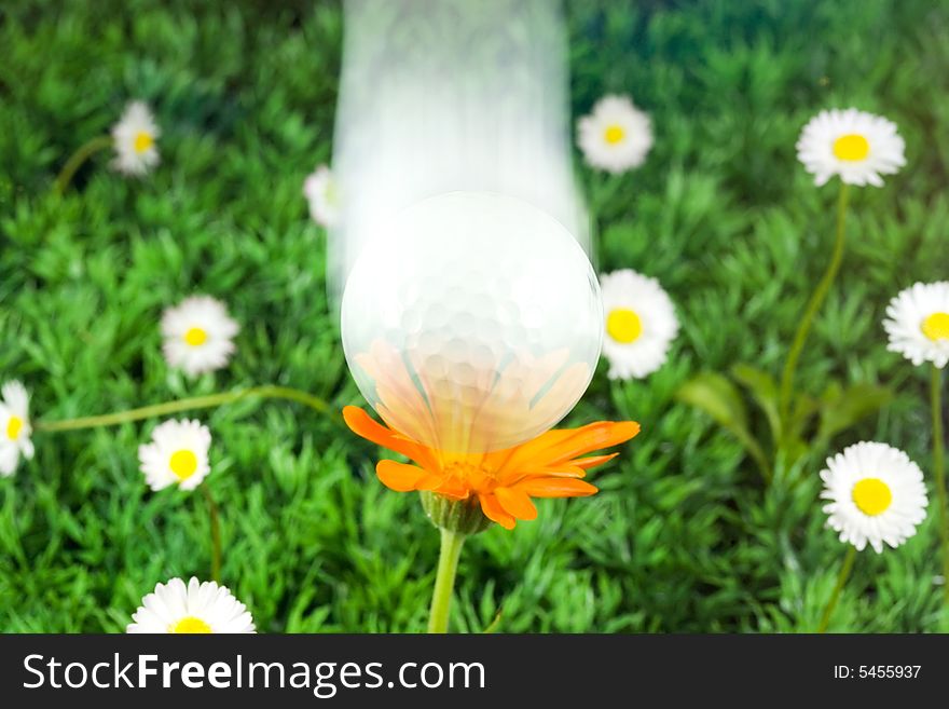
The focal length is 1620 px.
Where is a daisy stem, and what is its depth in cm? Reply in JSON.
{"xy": [187, 407], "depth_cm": 35.8}
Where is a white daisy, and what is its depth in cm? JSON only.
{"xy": [191, 610], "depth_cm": 29.3}
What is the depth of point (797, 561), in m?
0.339
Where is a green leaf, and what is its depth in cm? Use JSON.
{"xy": [724, 410], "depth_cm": 36.7}
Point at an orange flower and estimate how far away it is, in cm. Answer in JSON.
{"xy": [498, 466], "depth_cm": 26.1}
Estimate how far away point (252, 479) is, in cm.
34.9
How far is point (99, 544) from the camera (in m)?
0.330
